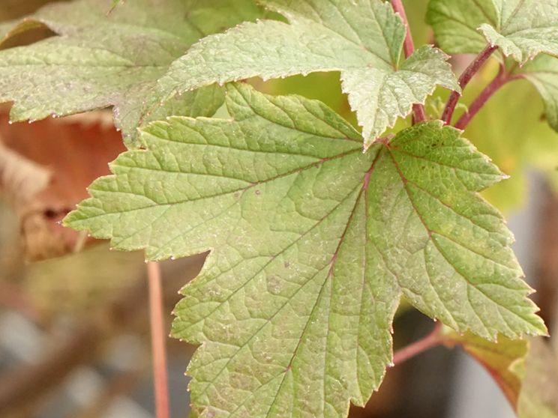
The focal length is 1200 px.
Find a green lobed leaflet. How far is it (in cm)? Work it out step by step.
Position in the image: (307, 264)
Endpoints: (67, 222), (505, 230)
Size in the image = sqrt((505 - 67)^2 + (230 - 222)^2) = 438 px
Actual size ≈ 6.2 cm
Depth = focal length * actual size / size in the image = 1200 * 6.2 / 438 = 17.0 cm
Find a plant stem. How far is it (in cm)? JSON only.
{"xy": [160, 372], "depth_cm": 23.2}
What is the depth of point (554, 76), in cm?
20.1
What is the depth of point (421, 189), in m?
0.169
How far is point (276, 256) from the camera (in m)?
0.169
